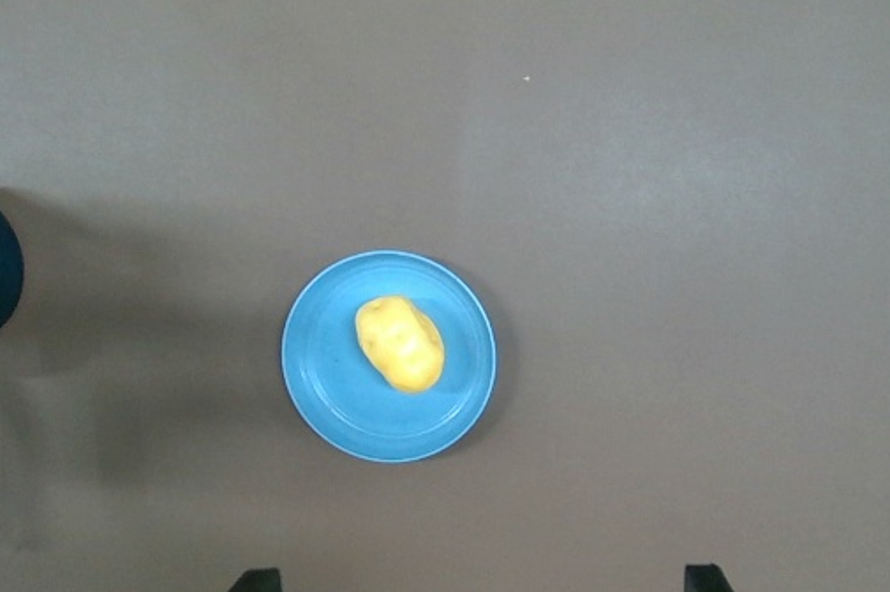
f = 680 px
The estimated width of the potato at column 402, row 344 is 64 mm.
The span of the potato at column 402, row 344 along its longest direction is 91 mm.
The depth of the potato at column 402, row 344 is 595 mm.
